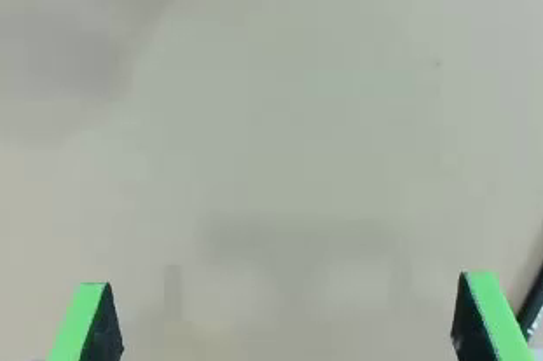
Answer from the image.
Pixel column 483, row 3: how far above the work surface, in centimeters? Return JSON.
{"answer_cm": 0.0}
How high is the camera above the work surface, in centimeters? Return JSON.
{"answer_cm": 26.5}
